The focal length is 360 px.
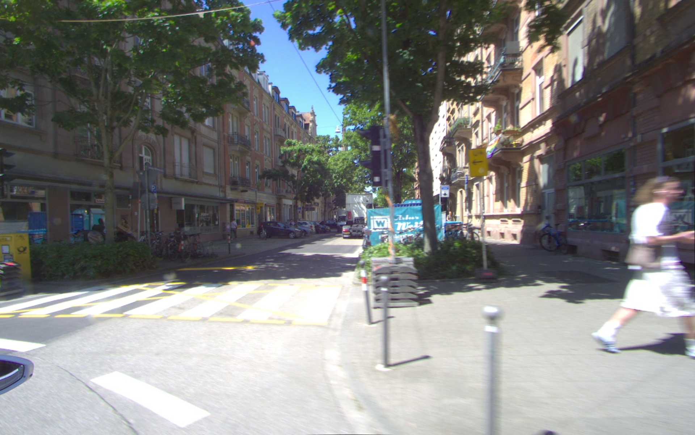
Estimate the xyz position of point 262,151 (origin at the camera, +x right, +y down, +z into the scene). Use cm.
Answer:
(-959, -778, 3985)

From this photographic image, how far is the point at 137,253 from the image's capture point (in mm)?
11549

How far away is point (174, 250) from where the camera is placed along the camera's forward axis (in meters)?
14.4

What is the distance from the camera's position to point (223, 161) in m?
30.2

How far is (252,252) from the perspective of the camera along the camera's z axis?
1817 cm

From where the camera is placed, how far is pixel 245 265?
1283cm

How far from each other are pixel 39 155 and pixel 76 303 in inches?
425

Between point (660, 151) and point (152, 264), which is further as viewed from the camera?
point (152, 264)

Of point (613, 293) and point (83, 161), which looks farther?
point (83, 161)

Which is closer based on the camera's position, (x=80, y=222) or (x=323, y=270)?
(x=323, y=270)

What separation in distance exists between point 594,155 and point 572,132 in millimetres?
1462

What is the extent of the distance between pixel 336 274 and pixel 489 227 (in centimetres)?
1335

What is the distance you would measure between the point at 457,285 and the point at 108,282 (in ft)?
30.4

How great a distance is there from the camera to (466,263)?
9.00m

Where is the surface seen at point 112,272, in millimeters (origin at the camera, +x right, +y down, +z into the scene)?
(-7248, 1430, 10932)

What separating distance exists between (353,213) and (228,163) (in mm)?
11900

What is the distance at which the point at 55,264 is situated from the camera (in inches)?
392

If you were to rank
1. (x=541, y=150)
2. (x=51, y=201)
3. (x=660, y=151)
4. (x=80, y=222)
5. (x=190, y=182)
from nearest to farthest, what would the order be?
1. (x=660, y=151)
2. (x=541, y=150)
3. (x=51, y=201)
4. (x=80, y=222)
5. (x=190, y=182)

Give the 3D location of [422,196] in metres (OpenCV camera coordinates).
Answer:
(2.14, -0.76, 10.22)

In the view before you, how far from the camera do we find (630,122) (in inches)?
330

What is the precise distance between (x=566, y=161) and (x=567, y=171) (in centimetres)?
76

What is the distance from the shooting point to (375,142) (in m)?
6.79

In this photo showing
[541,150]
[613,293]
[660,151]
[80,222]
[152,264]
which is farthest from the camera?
[80,222]
